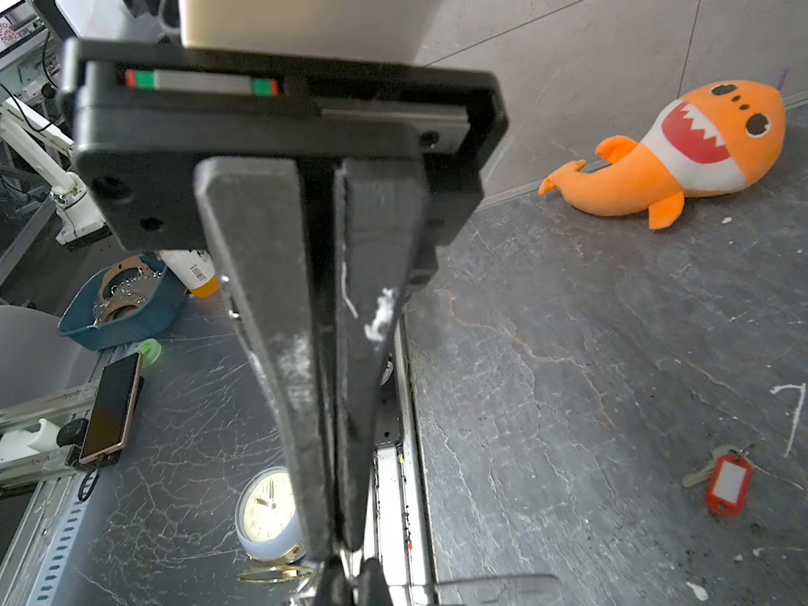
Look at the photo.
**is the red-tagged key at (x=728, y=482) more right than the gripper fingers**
yes

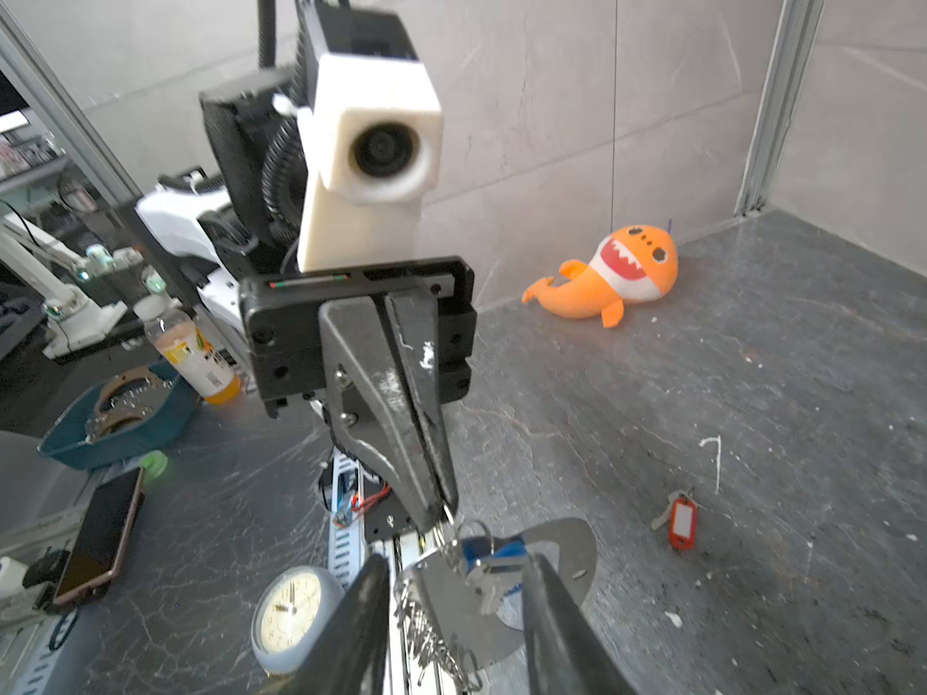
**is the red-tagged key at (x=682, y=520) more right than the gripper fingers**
yes

